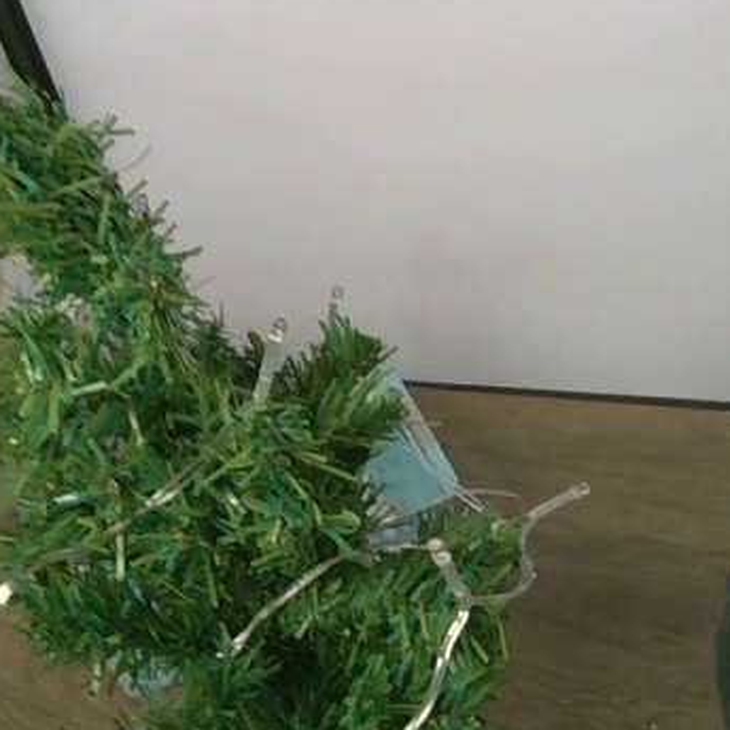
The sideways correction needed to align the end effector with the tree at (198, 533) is 3.5 cm left.
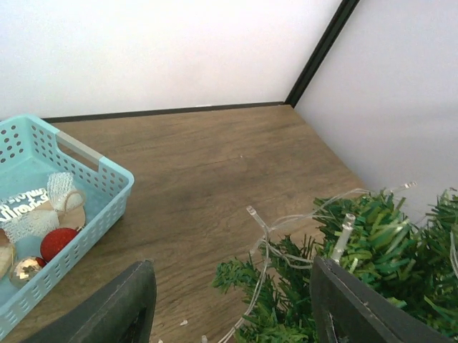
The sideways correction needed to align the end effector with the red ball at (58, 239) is 22.2 cm left.
